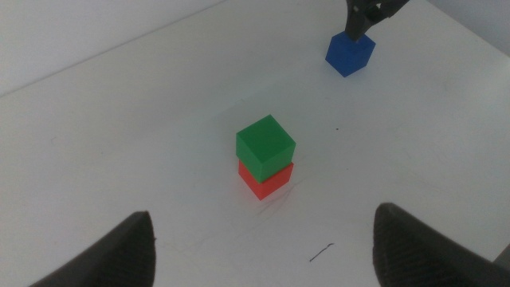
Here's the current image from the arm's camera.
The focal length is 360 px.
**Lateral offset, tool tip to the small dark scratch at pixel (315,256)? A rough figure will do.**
7 centimeters right

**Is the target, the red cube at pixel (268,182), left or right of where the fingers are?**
right

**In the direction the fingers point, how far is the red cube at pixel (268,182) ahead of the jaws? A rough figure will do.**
approximately 30 centimeters

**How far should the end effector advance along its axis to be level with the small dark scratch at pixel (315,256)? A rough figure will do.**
approximately 27 centimeters

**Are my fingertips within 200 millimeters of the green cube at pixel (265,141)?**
no

